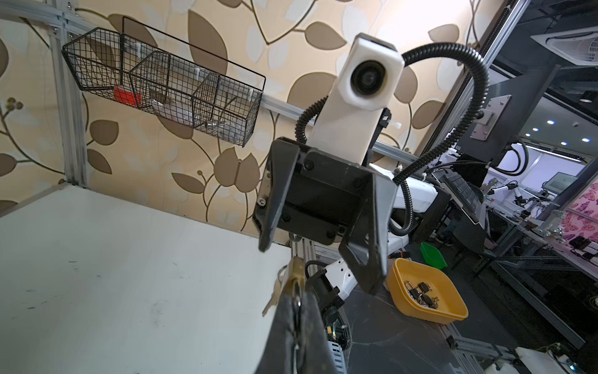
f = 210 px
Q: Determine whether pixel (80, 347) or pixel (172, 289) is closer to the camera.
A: Pixel (80, 347)
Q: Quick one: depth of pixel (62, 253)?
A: 458 mm
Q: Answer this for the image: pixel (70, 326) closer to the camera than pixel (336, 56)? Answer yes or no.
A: Yes
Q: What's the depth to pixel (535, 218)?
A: 2361 mm
